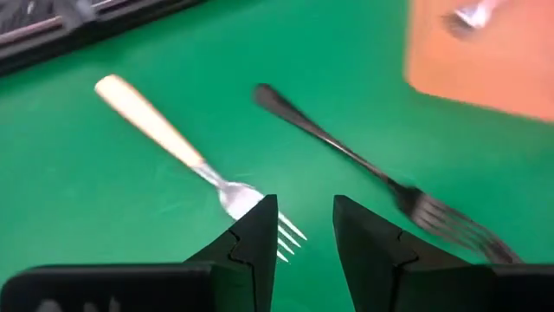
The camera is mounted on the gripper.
Question: In the wrist image, what vertical offset does the orange tray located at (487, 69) have from the end effector's pointing axis? Report lengths in centimeters. Leave out the unit. Use signs: + is down.
Answer: -4.5

Question: whats the distance to the black fork located at (441, 220) from the gripper fingers
Report lengths in centimeters. Leave out the unit.
Answer: 15.4

Question: Operator check: the cream-handled fork located at (239, 195) left or right of TCP?
Answer: left

Question: how much further does the gripper need to advance to be level with the orange tray
Report lengths in centimeters. Leave out the unit.
Answer: 18.0

Question: How far must I translate sideways so my jaws align with the orange tray? Report lengths in centimeters. Leave out the unit. Positive means right.
Answer: 18.6

Question: Estimate how much forward motion is left before the fingertips come level with the cream-handled fork located at (239, 195). Report lengths in centimeters. Leave out the unit.
Answer: 9.2

